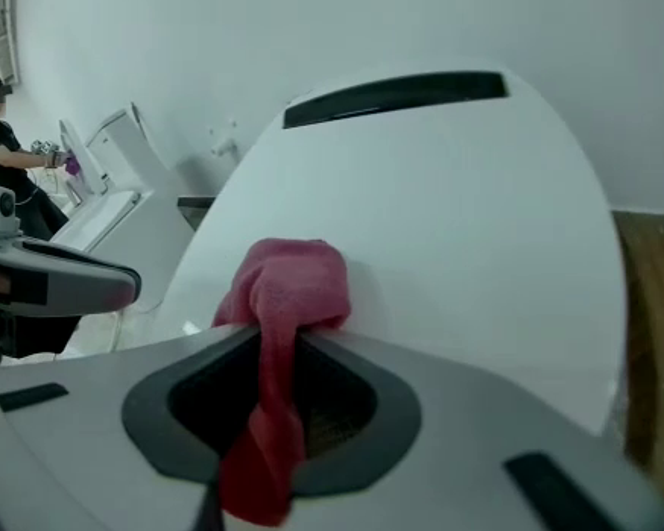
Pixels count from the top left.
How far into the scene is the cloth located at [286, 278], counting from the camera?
11.0 cm
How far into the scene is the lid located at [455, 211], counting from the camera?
15.5 cm
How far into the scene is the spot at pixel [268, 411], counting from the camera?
10.4 cm
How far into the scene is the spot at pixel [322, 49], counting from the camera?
40.8 cm
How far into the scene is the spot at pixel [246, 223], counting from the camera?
21.4 cm
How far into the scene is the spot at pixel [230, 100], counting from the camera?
59.2 cm
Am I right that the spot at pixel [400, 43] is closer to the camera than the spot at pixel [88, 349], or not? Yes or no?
Yes
